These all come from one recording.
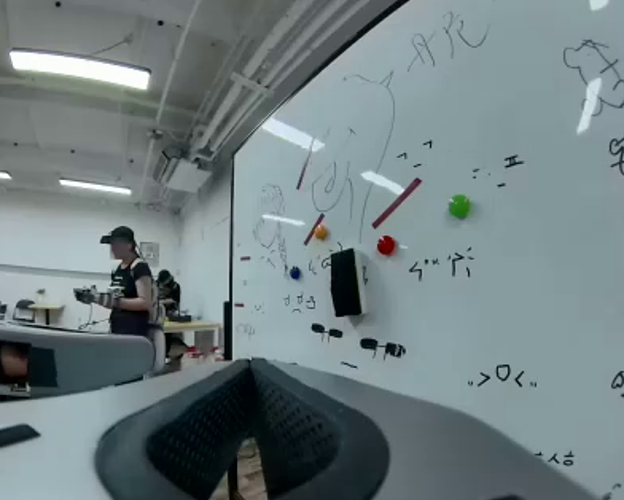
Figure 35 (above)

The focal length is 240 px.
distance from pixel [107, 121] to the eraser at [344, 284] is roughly 365 cm
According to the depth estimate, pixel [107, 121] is 218 cm from the camera.
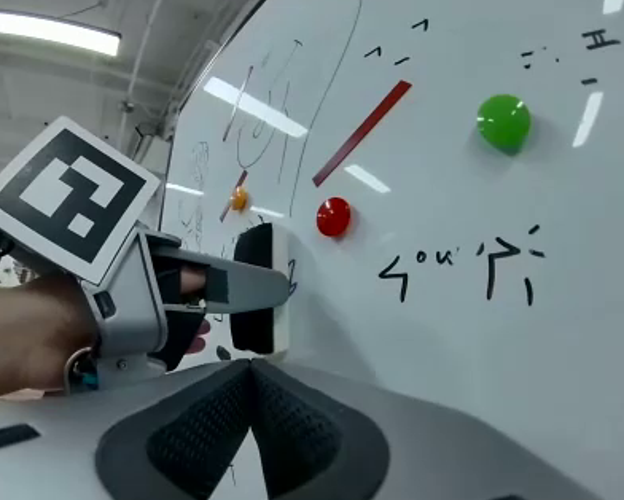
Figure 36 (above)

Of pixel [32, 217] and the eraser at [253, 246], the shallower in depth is pixel [32, 217].
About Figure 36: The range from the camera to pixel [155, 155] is 259 cm.
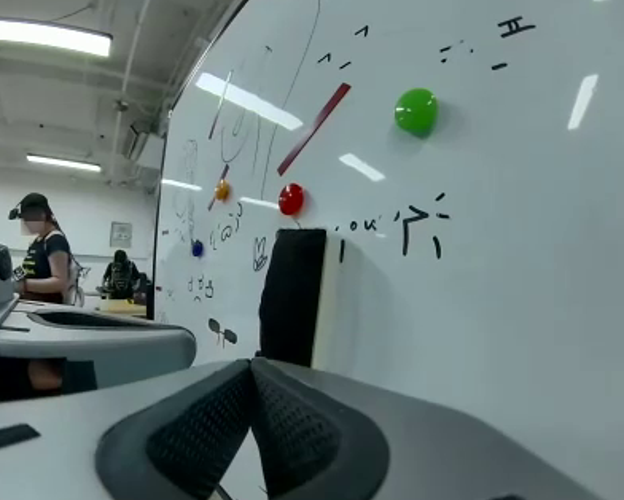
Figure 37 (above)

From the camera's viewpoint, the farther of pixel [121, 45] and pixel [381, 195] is pixel [121, 45].
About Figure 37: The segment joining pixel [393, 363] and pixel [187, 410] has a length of 13 cm.
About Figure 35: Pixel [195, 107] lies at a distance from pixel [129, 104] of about 83 cm.
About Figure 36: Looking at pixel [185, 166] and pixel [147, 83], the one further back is pixel [147, 83].
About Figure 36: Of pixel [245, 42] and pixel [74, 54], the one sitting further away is pixel [74, 54].
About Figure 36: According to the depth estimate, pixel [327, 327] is 18 cm from the camera.
